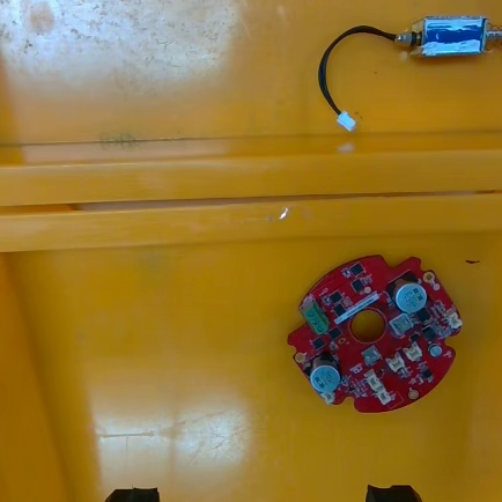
What's the actual width across the round red circuit board near (371, 333)? A rough figure will do.
Answer: 89 millimeters
What depth does the camera see the yellow plastic bin near (139, 391) at? A rough figure will do.
Answer: 274 millimeters
